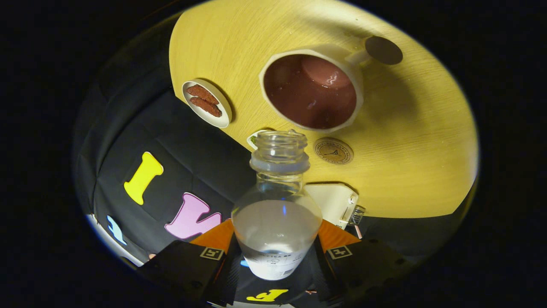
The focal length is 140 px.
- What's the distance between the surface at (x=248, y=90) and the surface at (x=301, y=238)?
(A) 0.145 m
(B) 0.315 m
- B
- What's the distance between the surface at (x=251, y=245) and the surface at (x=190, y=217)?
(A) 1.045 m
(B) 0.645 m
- B
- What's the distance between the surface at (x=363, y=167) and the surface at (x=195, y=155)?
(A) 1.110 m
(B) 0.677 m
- B
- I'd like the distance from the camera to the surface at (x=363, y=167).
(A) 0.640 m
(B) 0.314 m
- B
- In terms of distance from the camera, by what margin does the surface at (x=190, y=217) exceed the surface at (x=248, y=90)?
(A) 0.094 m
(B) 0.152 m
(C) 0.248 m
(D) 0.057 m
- C
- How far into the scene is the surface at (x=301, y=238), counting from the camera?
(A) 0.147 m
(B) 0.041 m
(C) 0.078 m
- C
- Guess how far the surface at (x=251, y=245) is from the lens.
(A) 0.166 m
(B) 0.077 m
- B
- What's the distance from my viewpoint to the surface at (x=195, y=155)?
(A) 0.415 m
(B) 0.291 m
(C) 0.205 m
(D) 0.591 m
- D
